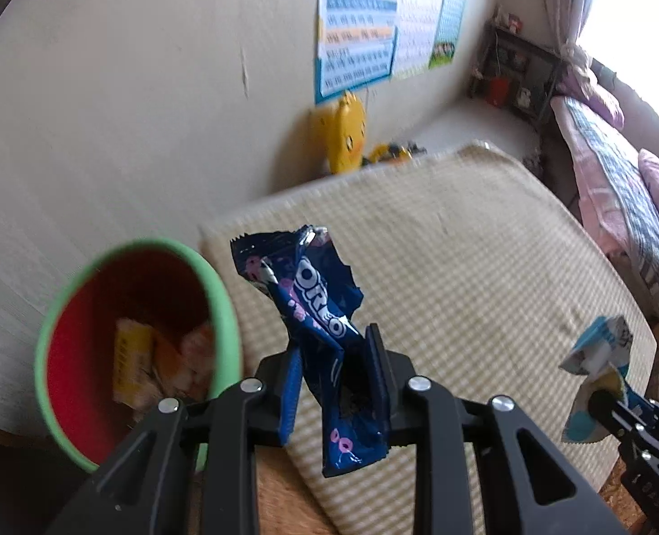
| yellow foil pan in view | False |
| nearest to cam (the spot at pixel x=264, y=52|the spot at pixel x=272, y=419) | The spot at pixel x=272, y=419 |
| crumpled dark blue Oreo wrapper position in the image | x=316, y=295 |
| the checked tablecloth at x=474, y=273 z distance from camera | 0.271 m |
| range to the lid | Not visible |
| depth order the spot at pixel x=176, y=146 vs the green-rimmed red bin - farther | The spot at pixel x=176, y=146 |
